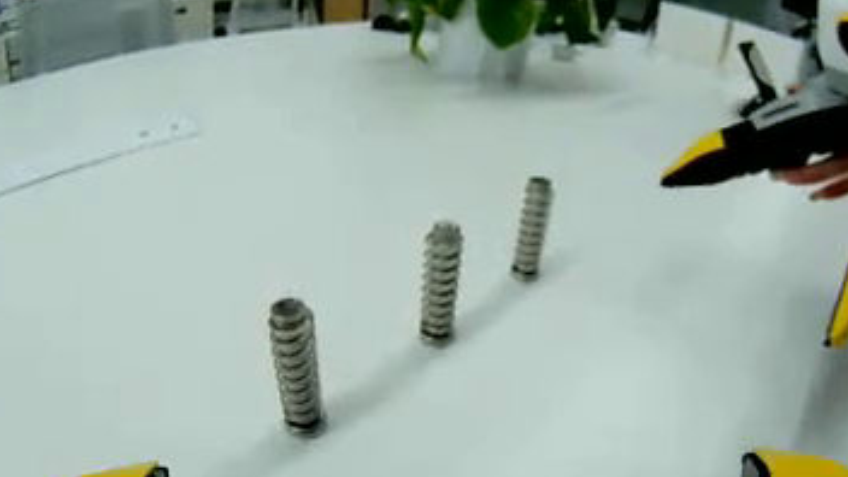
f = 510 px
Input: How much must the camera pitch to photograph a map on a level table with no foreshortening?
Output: about 59 degrees
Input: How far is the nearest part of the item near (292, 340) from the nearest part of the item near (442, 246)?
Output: about 6.6 centimeters
